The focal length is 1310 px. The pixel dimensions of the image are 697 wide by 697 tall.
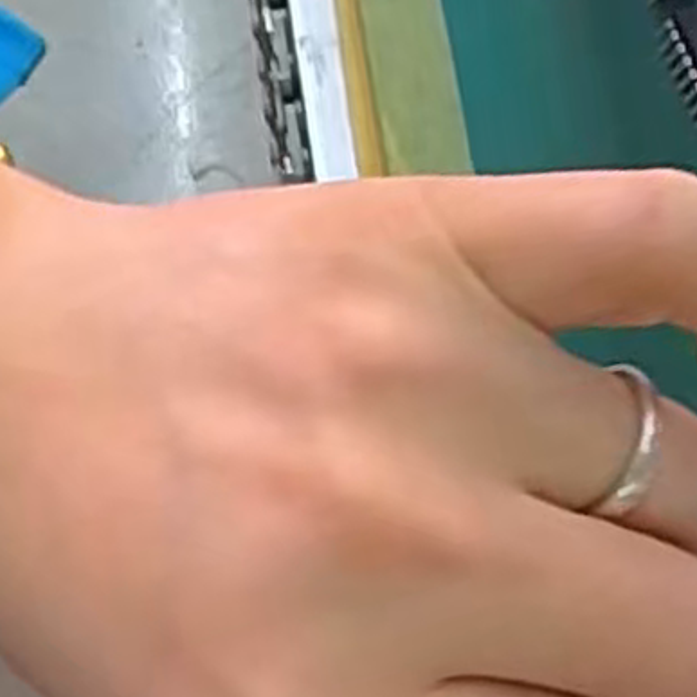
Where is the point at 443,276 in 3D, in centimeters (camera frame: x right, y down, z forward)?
(1.0, -0.8, 14.0)

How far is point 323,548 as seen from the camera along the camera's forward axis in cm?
12.6

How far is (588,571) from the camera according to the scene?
0.14m

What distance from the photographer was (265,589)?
0.13m

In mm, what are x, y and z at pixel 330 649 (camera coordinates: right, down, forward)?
(-2, 28, 125)

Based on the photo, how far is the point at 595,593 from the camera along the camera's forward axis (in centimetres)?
13.5

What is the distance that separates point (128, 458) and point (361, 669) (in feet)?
0.11

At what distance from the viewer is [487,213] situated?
0.465ft

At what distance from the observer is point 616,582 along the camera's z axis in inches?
5.37

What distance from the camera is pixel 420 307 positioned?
5.44 inches

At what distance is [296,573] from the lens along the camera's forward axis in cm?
12.6

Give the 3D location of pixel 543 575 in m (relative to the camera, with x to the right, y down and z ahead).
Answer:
(0.019, 0.023, 0.133)

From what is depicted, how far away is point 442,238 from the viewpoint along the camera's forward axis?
142mm
